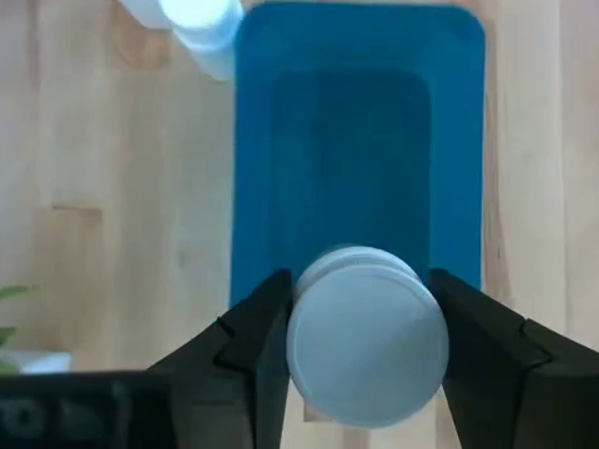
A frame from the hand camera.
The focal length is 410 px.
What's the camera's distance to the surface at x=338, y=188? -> 27 cm
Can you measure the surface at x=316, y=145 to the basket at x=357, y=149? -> 3 cm
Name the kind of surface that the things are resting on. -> A light wooden surface
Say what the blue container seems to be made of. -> Plastic
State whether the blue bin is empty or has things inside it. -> It looks empty
